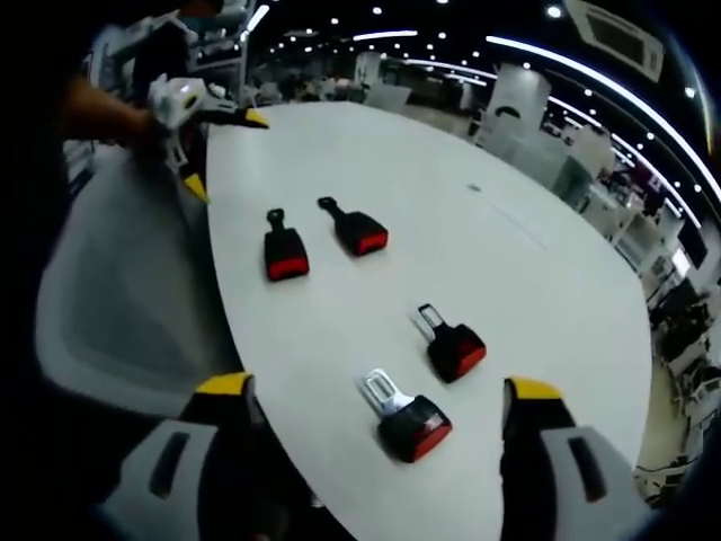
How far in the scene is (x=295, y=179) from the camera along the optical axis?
45.1 centimetres

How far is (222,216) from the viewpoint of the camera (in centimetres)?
34.4

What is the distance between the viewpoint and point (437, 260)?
0.33 metres

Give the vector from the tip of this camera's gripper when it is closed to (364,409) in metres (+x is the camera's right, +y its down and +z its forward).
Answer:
(-0.007, 0.054, 0.062)

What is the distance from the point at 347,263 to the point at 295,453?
0.746 feet

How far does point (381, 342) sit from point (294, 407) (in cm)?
10.7

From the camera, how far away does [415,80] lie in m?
3.74

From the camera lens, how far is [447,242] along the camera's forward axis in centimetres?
36.5

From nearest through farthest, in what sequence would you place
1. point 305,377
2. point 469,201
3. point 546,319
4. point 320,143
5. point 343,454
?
point 343,454
point 305,377
point 546,319
point 469,201
point 320,143

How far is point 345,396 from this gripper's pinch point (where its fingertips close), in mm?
85

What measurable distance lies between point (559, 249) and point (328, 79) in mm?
5369

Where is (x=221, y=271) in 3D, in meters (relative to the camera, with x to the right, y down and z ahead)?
(-0.189, -0.009, 0.268)

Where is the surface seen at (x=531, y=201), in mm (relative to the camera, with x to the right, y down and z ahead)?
(520, -243, 603)

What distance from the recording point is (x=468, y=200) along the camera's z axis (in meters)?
0.49

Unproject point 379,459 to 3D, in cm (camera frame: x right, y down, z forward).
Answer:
(1.0, 15.1, 15.7)

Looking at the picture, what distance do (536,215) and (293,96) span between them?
17.201 feet

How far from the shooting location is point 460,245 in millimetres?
366

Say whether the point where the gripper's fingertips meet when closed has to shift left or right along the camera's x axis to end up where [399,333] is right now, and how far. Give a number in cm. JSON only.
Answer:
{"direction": "right", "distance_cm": 3.0}

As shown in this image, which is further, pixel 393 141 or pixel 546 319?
pixel 393 141

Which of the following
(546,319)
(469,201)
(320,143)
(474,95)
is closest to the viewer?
(546,319)

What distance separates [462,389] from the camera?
208 mm

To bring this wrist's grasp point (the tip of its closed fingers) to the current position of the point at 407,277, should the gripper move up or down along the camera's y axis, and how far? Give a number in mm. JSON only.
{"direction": "up", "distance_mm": 62}

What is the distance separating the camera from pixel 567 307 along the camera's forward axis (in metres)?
0.31

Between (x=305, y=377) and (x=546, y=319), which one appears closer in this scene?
(x=305, y=377)

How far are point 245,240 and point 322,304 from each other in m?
0.16

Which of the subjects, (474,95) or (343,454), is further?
(474,95)

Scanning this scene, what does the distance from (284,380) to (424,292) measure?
0.19 metres
